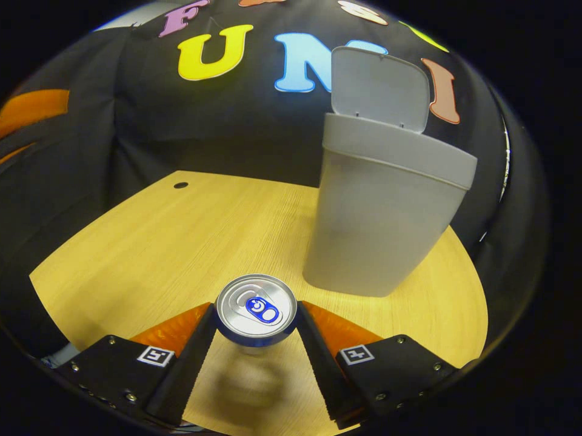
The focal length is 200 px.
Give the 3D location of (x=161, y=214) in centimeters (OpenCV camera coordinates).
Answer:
(-35.6, -1.3, 44.7)

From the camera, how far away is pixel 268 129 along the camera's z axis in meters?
0.55

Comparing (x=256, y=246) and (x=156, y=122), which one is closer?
(x=256, y=246)

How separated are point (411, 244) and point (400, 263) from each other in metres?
0.04

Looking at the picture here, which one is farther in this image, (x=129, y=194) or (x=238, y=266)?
(x=129, y=194)

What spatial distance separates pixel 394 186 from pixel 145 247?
0.47 meters

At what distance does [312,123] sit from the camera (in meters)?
0.51

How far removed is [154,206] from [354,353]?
0.61 metres

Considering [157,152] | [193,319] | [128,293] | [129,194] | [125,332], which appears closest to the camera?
[193,319]

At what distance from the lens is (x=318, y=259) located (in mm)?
297

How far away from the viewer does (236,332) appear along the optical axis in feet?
0.35

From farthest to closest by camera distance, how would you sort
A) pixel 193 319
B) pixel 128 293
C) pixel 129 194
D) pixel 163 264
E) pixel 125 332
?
pixel 129 194 → pixel 163 264 → pixel 128 293 → pixel 125 332 → pixel 193 319

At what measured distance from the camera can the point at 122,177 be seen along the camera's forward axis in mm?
649

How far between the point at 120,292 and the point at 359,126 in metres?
0.46

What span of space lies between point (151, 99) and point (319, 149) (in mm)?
699

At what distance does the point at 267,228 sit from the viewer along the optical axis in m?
0.45

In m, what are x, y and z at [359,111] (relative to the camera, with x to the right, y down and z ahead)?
(0.139, -0.225, 0.297)

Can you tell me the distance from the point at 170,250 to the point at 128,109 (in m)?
0.79

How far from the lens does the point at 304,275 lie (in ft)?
1.10

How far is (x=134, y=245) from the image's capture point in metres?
0.33

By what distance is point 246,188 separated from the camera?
0.62 m

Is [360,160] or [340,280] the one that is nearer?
[360,160]

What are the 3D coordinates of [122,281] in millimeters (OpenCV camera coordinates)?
(-316, 140, 244)
